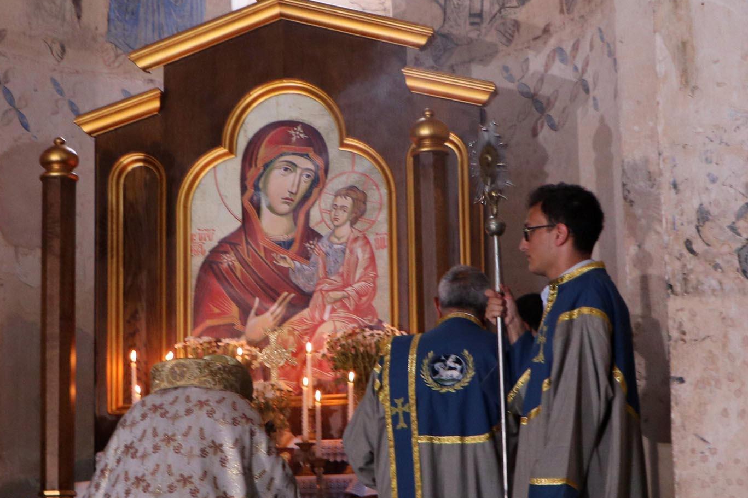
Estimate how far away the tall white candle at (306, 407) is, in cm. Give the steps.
Edge pixels: (307, 374), (305, 440)
Physical span ≈ 30.8 cm
Span in pixels = √((307 − 305)² + (440 − 374)²) = 66 px
Focal length ≈ 1660 px
Depth = focal length × physical span ÷ span in pixels = 1660 × 30.8 ÷ 66 = 774.7 cm
